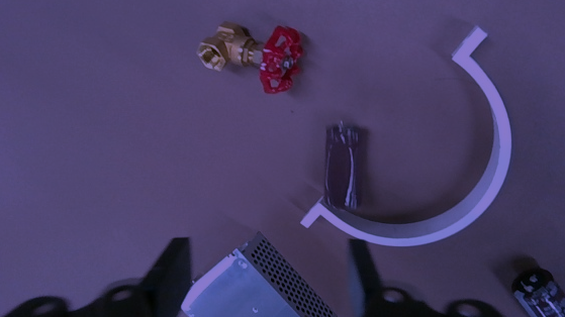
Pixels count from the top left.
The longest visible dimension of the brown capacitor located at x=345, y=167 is 66 millimetres.
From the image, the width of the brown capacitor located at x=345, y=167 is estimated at 32 millimetres.
